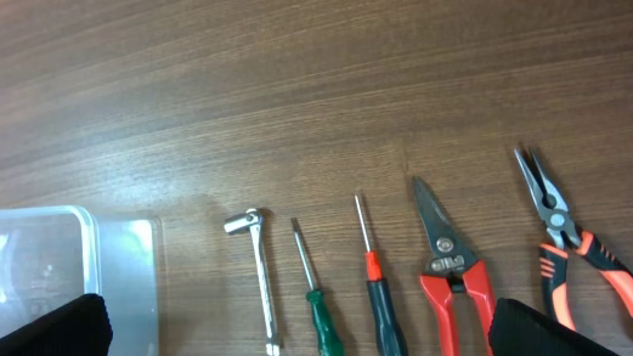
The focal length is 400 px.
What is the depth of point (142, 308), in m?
0.390
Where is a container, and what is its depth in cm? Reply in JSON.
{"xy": [7, 263], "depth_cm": 44.5}
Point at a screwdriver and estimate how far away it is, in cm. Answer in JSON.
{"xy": [391, 343], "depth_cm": 30.8}
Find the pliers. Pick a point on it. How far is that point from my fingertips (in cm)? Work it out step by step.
Where the fingertips would meet: pixel (299, 316), depth ~ 9.5 cm
Pliers: pixel (453, 271), depth ~ 30.7 cm
Forward = object depth - fingertip depth = 30.7 - 9.5 = 21.2 cm
Right of the fingertips ~ 12.0 cm
Down from the fingertips ~ 4.3 cm
Distance = sqrt(forward**2 + right**2 + down**2) = sqrt(21.2**2 + 12.0**2 + 4.3**2) = 24.7 cm
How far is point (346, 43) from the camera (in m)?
0.358
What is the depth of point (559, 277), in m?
0.282
